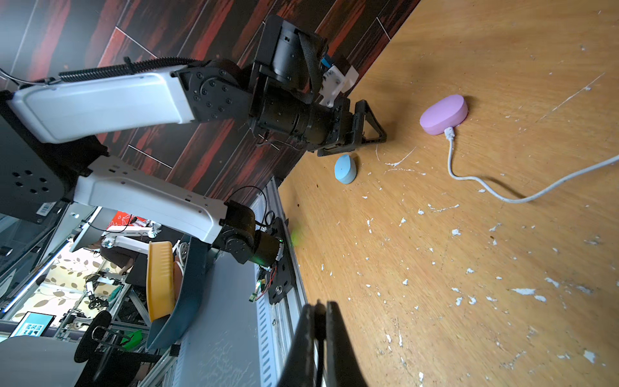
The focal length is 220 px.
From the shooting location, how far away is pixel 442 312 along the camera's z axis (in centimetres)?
22.0

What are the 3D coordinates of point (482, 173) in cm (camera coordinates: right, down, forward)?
(19.7, -1.9, 25.2)

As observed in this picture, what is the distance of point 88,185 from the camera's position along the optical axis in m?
0.292

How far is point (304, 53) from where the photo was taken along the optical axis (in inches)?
9.84

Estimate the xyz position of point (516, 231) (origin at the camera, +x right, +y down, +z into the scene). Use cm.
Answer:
(19.3, 3.6, 20.6)

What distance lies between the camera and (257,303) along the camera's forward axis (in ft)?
1.507

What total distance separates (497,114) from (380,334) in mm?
291

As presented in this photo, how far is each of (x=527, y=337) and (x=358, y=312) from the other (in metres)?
0.165

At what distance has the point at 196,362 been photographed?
0.538 metres

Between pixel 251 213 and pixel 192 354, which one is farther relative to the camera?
pixel 192 354

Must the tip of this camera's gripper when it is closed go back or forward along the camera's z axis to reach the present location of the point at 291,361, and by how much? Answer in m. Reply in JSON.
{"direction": "back", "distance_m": 0.028}

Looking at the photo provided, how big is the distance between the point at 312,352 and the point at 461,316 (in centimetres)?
20.7

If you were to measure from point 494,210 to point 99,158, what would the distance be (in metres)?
0.500

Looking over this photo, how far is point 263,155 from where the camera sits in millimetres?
707

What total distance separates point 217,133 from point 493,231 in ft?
2.136

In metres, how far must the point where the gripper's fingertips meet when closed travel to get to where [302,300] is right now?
0.302

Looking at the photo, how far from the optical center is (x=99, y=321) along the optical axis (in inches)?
70.68

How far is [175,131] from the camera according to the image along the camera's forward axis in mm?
599

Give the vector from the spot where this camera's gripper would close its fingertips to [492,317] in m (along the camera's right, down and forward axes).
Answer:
(0.158, 0.053, 0.096)

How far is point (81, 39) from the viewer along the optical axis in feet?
1.523

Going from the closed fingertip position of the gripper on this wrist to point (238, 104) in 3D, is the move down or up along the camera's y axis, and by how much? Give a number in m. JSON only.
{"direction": "up", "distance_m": 0.149}

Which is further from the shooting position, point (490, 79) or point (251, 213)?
point (251, 213)

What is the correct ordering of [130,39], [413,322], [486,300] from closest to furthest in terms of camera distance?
[486,300] < [413,322] < [130,39]

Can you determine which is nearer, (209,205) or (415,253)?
(415,253)

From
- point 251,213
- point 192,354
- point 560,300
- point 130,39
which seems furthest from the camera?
point 192,354

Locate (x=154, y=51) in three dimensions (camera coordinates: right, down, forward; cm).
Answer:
(-37.5, -30.8, 50.9)

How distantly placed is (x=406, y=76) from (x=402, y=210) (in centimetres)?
29.1
